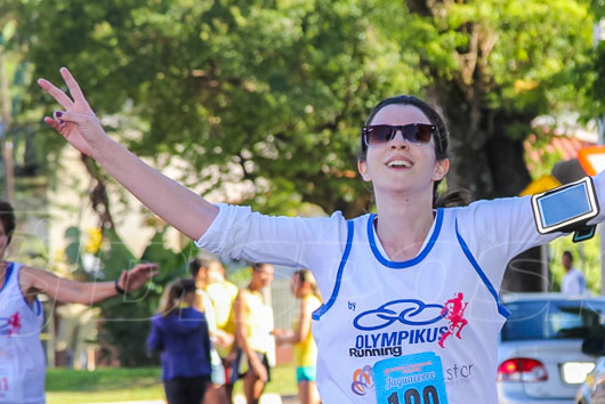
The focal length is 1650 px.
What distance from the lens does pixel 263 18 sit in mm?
35140

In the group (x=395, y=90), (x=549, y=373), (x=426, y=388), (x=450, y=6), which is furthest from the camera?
(x=395, y=90)

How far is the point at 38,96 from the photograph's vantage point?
41282mm

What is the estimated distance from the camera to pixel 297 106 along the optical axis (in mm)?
34329

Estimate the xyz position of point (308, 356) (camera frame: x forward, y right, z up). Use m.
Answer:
(15.34, 0.06, -1.44)

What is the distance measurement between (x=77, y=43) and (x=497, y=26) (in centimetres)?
1187

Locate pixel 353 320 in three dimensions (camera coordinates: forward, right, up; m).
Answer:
(4.18, 0.13, -0.30)

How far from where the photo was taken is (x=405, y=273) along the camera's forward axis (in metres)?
4.19

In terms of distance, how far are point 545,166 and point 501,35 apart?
7.86 metres

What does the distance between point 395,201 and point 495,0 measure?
23.1 metres

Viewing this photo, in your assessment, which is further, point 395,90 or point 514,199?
point 395,90

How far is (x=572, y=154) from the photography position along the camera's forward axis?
3973 centimetres

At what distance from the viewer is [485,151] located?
26.7m

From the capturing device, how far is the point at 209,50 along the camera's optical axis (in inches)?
1416

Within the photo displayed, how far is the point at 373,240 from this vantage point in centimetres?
429

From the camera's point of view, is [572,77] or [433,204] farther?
[572,77]

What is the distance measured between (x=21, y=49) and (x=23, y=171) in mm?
15959

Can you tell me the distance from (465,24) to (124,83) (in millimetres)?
11138

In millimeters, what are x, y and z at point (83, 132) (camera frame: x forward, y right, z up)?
(4184, -548, 173)

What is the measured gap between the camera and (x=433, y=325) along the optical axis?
4.14 metres

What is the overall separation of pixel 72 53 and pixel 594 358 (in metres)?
23.6

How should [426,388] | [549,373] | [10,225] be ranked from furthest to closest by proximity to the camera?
[549,373], [10,225], [426,388]

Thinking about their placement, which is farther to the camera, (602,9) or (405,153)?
(602,9)
